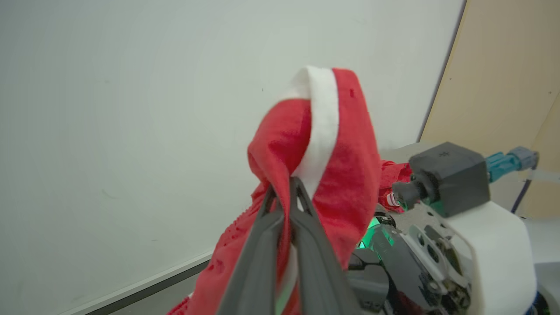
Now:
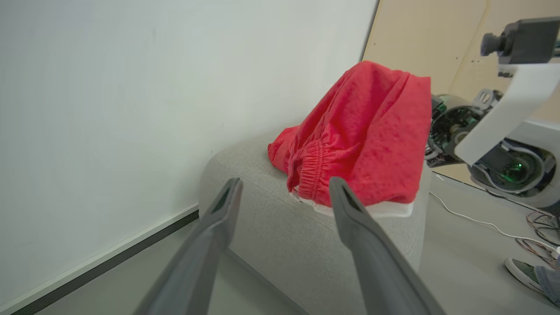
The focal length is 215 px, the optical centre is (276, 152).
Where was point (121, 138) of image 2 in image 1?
[229, 164]
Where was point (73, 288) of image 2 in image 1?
[175, 280]
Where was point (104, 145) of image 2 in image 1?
[217, 169]
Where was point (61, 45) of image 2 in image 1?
[204, 99]
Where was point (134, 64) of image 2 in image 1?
[245, 110]
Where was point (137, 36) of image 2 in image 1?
[250, 90]
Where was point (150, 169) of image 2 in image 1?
[243, 190]
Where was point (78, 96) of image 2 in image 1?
[208, 133]
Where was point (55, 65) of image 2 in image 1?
[198, 112]
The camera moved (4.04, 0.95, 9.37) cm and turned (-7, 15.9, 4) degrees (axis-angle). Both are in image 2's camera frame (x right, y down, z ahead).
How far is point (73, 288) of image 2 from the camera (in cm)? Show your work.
Same point in image 1: (175, 280)
Lens distortion: too large to triangulate
Depth ≈ 49.3 cm
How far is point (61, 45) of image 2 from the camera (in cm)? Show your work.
Same point in image 1: (204, 99)
Lens distortion: too large to triangulate
Depth ≈ 33.9 cm
